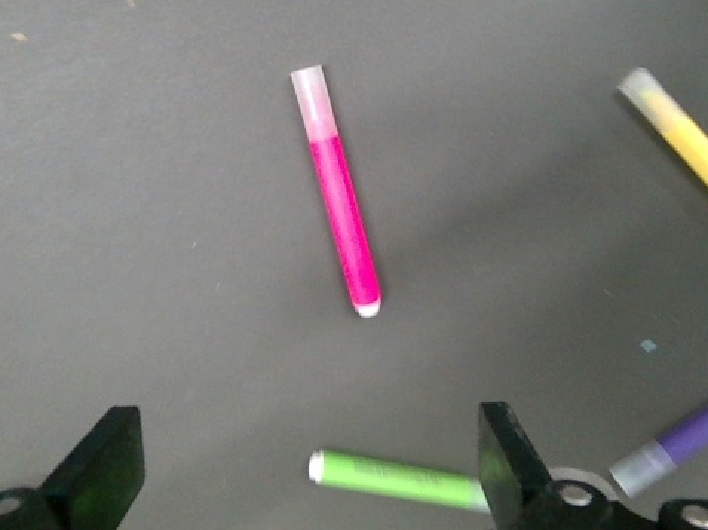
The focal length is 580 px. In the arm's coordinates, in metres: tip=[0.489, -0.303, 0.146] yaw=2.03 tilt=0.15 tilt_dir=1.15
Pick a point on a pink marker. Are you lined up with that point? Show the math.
Pink marker: at (325, 144)
Spot straight below the gripper: (302, 281)
Error right in the picture: about 0.014 m
Error up in the picture: about 0.075 m
Picture right, in the arm's axes = (cos(yaw), sin(yaw)) = (cos(2.03), sin(2.03)) = (-0.443, 0.896)
Picture up, in the arm's axes = (-sin(yaw), cos(yaw)) = (-0.896, -0.443)
Move = error right * picture right + error up * picture up = 0.014 * (-0.443, 0.896) + 0.075 * (-0.896, -0.443) = (-0.073, -0.021) m
Goal = tip + move = (0.489, -0.303) + (-0.073, -0.021) = (0.416, -0.324) m
Distance to move = sqrt((-0.073)^2 + (-0.021)^2) = 0.076 m
Lined up (within 0.02 m)? 0.076 >= 0.02, so no
